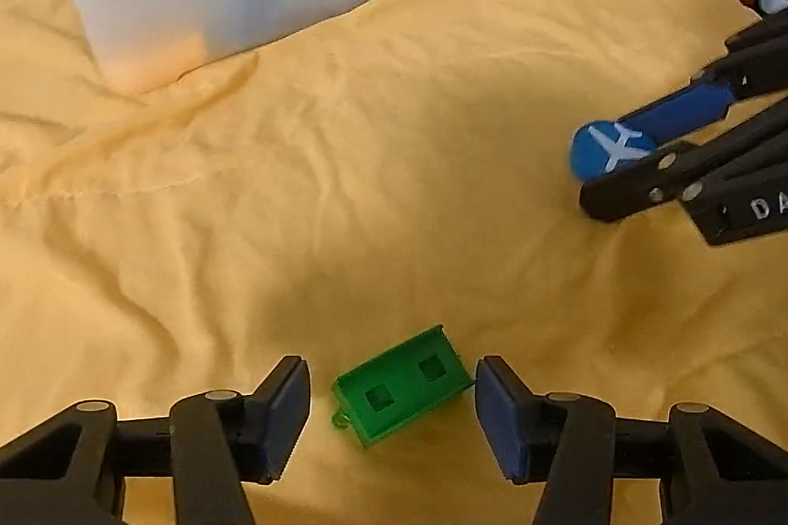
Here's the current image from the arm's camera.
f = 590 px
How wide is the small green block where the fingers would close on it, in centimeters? Approx. 2 centimetres
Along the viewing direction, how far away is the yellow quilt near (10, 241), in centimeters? Approx. 20 centimetres
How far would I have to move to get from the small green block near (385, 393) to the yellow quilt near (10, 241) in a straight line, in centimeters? Approx. 16 centimetres
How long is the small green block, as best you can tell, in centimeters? Approx. 4 centimetres
